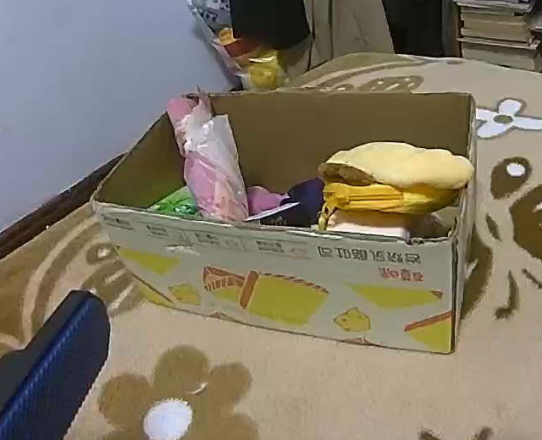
From the viewpoint of this shot, is pixel (315, 95) under 90 cm away? (yes/no)
Answer:
yes
Find the depth of pixel (356, 334). No need to be exact.
Answer:
Pixel (356, 334) is at a depth of 33 cm.
Which one is more in the foreground, pixel (309, 17) or pixel (407, 199)?
Answer:
Out of pixel (309, 17) and pixel (407, 199), closest to the camera is pixel (407, 199).
Range to pixel (11, 361)? No need to be exact.
Answer:
Pixel (11, 361) sits 8 cm from the camera.
Any idea how far pixel (407, 199) is from pixel (127, 164)? No need to be exact.
Answer:
A string stretched from pixel (407, 199) to pixel (127, 164) would measure 21 cm.
Pixel (370, 280) or pixel (127, 164): which one is farther away from the camera?
Answer:
Of the pair pixel (370, 280) and pixel (127, 164), the one farther out is pixel (127, 164).
How far is pixel (315, 95) away from pixel (309, 17)? No need to be exact.
Answer:
The direct distance between pixel (315, 95) and pixel (309, 17) works out to 92 cm.
